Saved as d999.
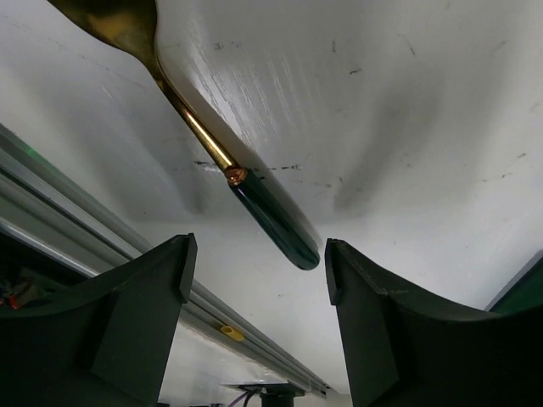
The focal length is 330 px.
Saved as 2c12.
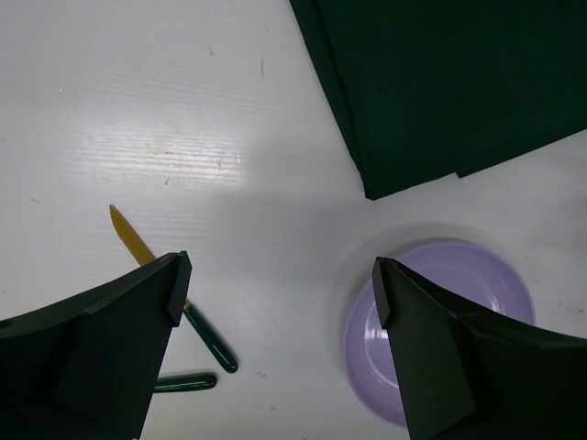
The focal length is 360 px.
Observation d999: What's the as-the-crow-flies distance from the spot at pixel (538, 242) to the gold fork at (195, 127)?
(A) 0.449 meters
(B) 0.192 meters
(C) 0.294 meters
B
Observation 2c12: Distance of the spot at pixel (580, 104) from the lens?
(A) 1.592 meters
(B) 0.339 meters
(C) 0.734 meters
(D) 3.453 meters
B
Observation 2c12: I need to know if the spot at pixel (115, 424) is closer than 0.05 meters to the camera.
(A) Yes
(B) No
B
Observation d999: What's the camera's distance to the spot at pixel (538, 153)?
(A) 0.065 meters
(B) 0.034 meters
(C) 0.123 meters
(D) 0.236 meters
C
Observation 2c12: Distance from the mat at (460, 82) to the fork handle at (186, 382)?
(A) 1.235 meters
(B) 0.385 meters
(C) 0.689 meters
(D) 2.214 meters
B
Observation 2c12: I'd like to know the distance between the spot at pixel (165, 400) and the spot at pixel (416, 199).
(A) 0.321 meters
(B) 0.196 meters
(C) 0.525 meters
A
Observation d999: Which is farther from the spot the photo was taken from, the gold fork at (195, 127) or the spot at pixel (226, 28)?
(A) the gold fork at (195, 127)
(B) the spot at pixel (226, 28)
A
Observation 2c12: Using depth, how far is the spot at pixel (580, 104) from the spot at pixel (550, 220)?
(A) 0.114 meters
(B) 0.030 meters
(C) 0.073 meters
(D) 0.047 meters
A
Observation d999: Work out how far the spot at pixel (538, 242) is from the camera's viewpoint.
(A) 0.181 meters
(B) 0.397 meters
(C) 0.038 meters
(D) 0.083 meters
A
